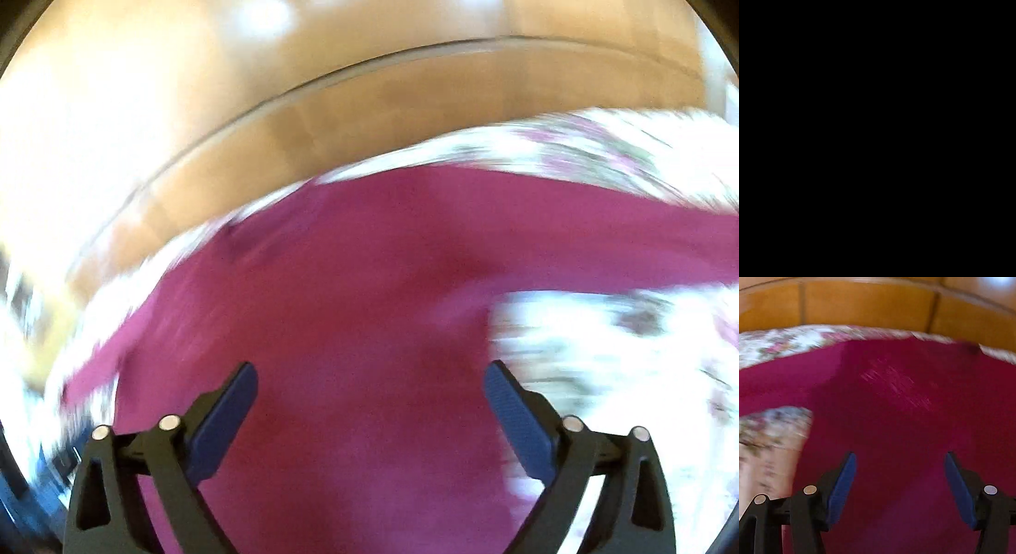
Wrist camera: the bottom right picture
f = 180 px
**What distance separates point (851, 363) from the camera? Tell me briefly.**
Estimated at 28.4 centimeters.

**Depth to point (947, 447), please. Tell me briefly.**
Maybe 19.6 centimeters.

**Which of point (922, 547) and point (949, 386) is the camera farther from? Tell me briefly.**
Point (949, 386) is further away.

